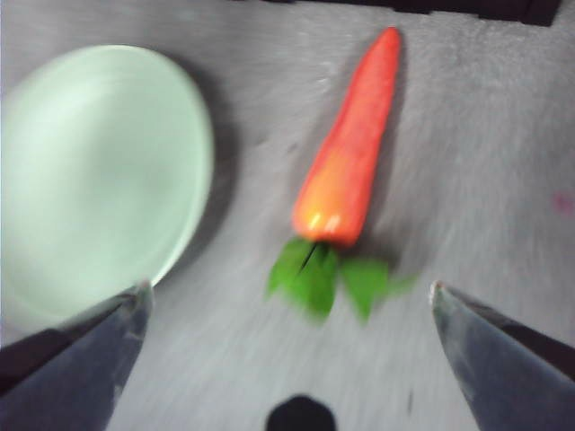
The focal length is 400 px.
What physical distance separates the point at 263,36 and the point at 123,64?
104mm

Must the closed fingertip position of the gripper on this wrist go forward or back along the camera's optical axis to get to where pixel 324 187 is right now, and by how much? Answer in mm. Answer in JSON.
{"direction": "forward", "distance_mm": 91}

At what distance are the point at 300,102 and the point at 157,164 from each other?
11.1 centimetres

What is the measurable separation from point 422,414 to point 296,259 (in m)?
0.108

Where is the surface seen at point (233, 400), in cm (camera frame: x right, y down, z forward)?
(-3.8, 11.4, 24.9)

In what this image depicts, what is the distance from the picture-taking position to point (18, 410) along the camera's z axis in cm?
7.4

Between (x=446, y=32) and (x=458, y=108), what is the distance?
52 millimetres

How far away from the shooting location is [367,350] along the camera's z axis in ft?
0.767

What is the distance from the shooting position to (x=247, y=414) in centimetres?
24.5

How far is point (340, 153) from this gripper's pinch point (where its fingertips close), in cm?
11.5

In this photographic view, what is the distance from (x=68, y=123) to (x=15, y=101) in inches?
1.72

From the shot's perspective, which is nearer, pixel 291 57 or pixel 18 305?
pixel 291 57

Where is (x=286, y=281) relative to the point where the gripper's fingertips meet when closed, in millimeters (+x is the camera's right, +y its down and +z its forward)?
(-5, 11, 85)

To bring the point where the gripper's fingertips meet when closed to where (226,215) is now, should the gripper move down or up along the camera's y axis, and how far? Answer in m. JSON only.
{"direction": "up", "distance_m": 0.025}

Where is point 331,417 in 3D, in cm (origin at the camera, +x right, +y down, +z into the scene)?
(2.1, 11.6, 23.2)

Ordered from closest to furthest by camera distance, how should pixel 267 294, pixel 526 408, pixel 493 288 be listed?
pixel 526 408 < pixel 493 288 < pixel 267 294

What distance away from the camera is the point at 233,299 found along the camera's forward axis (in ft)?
0.858

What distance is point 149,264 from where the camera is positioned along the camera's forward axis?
0.280 metres

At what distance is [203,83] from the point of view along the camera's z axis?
0.978 ft

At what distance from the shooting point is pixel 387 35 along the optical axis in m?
0.252

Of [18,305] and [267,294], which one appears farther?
[18,305]

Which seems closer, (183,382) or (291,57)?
(183,382)

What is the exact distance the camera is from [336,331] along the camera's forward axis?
0.241 m

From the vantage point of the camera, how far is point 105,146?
1.015 feet

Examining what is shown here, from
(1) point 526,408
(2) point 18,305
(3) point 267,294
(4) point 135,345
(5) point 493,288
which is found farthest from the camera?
(2) point 18,305

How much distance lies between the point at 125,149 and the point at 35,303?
0.431 feet

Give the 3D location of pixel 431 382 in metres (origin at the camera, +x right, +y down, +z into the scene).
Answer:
(0.074, 0.092, 0.222)
